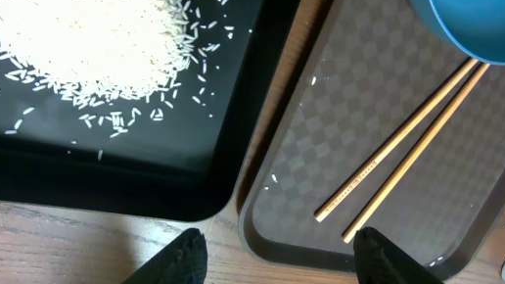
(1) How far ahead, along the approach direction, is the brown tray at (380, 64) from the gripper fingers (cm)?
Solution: ~18.6 centimeters
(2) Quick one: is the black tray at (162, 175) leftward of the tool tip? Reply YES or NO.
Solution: YES
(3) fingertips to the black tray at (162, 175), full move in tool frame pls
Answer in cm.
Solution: left: 8.2 centimeters, down: 5.8 centimeters and forward: 12.2 centimeters
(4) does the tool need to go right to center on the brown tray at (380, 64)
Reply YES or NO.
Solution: YES
